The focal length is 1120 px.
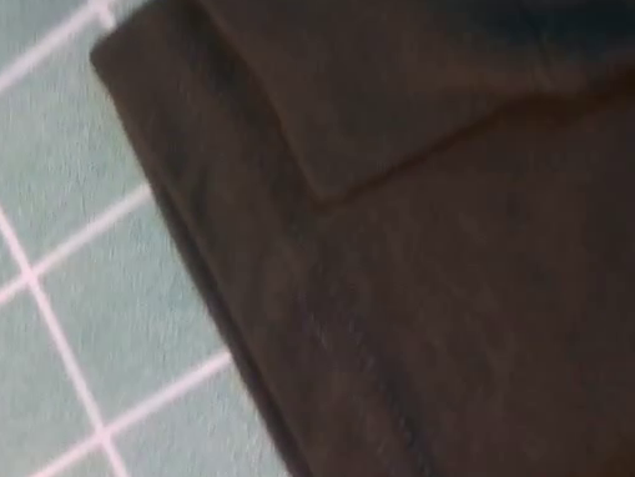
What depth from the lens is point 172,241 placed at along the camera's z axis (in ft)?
0.770

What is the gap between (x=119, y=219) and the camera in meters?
0.239

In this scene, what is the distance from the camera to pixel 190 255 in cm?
23.3

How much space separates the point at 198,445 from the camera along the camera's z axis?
0.771ft

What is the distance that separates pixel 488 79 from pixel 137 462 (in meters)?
0.110

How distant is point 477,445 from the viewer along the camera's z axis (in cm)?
20.8

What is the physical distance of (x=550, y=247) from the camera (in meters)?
0.196

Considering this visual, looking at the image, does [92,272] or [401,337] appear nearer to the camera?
[401,337]

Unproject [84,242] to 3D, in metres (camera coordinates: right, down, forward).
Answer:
(-0.050, 0.001, 0.243)

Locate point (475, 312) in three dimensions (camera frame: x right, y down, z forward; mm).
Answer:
(29, 13, 204)

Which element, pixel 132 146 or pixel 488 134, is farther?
pixel 132 146

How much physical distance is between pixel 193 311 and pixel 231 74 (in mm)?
49

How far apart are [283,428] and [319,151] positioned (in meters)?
0.056

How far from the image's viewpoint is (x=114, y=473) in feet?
0.797

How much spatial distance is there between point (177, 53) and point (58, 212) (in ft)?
0.148

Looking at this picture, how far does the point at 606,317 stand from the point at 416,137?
0.047 m

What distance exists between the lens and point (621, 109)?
19.1cm

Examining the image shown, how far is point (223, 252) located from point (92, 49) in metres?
0.052

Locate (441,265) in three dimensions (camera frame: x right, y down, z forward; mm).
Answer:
(23, 5, 207)

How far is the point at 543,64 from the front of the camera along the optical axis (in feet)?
0.641
